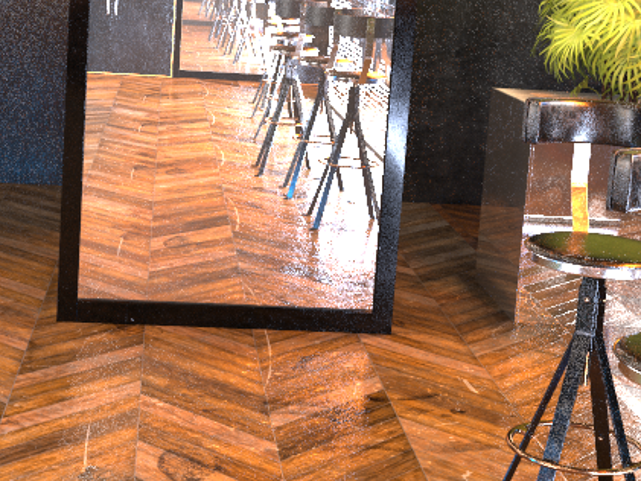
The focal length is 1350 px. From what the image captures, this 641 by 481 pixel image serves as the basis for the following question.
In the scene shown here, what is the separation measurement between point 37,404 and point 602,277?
6.38ft

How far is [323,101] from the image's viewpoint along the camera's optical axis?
16.3ft

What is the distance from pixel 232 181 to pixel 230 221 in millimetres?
150

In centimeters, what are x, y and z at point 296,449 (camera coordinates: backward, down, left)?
(-392, 60, 7)

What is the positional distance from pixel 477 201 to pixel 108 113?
3.51m

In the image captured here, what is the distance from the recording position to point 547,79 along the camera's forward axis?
783 cm

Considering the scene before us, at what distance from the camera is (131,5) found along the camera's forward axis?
4801mm

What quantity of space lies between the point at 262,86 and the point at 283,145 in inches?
9.2

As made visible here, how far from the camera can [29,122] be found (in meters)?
7.56

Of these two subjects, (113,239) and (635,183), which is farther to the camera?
(113,239)

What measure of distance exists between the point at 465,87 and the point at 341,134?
2.94 m

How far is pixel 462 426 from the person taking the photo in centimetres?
421

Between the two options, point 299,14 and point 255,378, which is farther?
point 299,14

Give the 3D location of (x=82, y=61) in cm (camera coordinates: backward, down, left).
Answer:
(-480, -64, 85)

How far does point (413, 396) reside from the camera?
14.6 ft

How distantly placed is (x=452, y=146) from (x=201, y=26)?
325 centimetres

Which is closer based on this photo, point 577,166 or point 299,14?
point 577,166

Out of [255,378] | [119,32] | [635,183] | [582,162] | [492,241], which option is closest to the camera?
[635,183]

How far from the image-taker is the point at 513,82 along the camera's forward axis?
7.81 meters

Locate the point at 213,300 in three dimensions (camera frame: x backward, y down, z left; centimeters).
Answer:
(-507, 22, 40)

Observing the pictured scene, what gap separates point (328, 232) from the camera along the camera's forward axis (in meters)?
5.06

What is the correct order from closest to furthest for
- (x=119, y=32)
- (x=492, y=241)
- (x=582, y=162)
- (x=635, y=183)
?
1. (x=635, y=183)
2. (x=582, y=162)
3. (x=119, y=32)
4. (x=492, y=241)

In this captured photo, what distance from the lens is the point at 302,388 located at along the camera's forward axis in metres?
4.45
